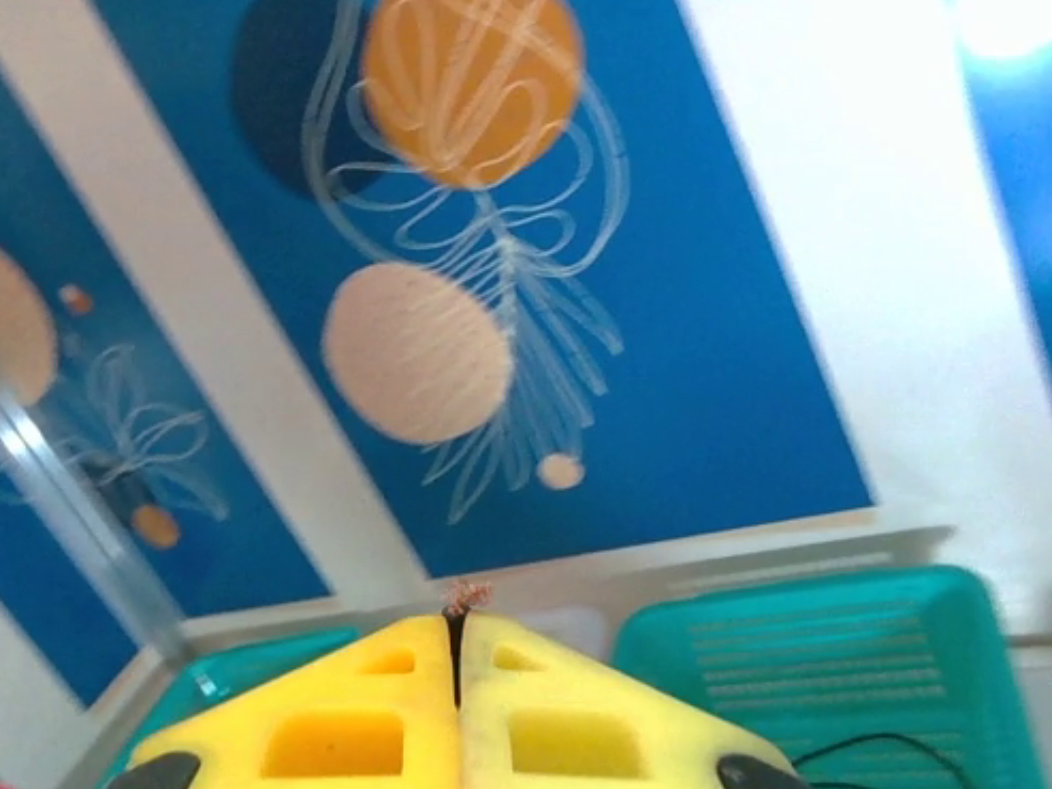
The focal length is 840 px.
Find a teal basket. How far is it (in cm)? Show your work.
Pixel: (818, 662)
Endpoints: (825, 780), (947, 568)
Size in the image = sqrt((947 - 825)^2 + (780 - 568)^2) = 245 px
True size ≈ 17.4 cm
Depth = focal length * true size / size in the image = 840 * 17.4 / 245 = 59.7 cm
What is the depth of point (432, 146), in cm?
61.7
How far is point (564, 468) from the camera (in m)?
0.711
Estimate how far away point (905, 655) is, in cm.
59.3
